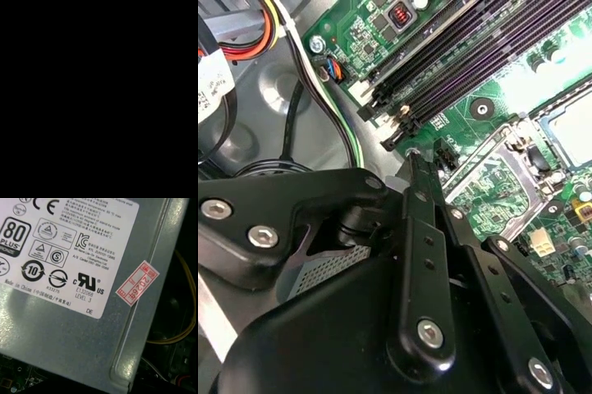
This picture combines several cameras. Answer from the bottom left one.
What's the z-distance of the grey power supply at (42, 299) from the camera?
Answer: approx. 49 mm
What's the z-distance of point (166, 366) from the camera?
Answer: approx. 203 mm
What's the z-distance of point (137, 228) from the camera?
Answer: approx. 56 mm
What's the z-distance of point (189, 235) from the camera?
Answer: approx. 115 mm
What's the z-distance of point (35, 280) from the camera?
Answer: approx. 50 mm
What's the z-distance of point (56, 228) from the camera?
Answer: approx. 53 mm
